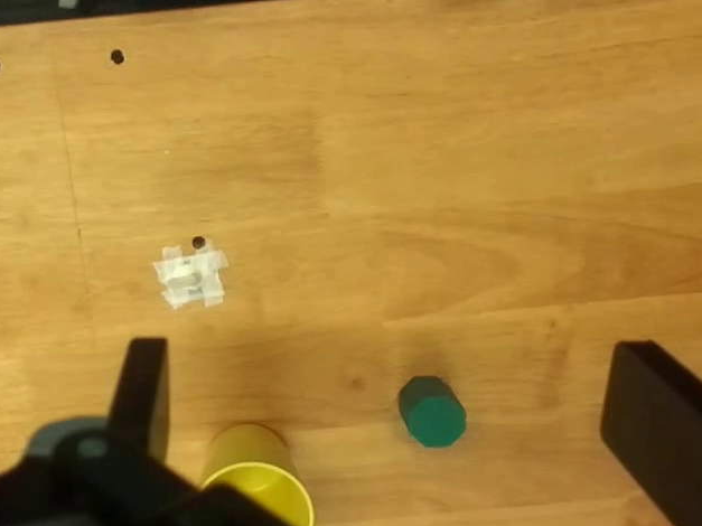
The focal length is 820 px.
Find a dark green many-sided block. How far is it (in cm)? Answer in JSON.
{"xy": [432, 415], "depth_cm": 54.7}
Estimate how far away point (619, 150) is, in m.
0.543
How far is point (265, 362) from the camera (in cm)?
57.7
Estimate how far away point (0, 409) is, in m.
0.583
